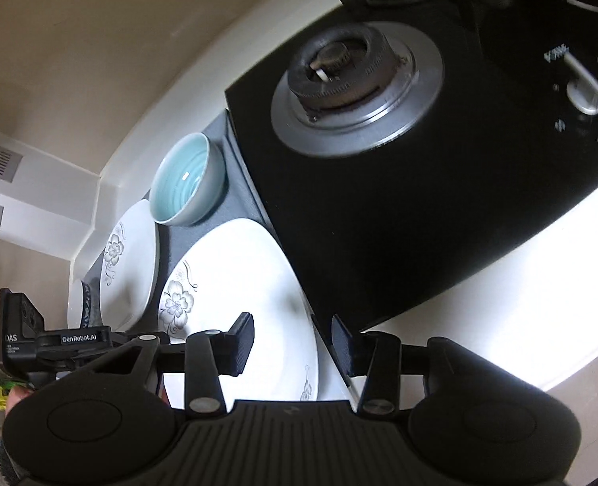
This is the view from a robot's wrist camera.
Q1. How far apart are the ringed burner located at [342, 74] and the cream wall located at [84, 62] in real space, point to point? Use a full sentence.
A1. The actual distance between the ringed burner located at [342, 74] and the cream wall located at [84, 62] is close to 45.0cm.

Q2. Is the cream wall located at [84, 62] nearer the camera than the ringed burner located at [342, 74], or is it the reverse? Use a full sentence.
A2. The cream wall located at [84, 62] and the ringed burner located at [342, 74] differ in depth, and the closer of them is the ringed burner.

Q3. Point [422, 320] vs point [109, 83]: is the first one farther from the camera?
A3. Nope

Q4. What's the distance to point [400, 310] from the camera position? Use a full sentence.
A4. The scene depth at point [400, 310] is 20.1cm.

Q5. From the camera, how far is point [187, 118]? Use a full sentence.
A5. Seen from the camera, point [187, 118] lies at a depth of 46.5cm.

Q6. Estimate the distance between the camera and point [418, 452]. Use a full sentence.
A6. The camera is separated from point [418, 452] by 4.1cm.

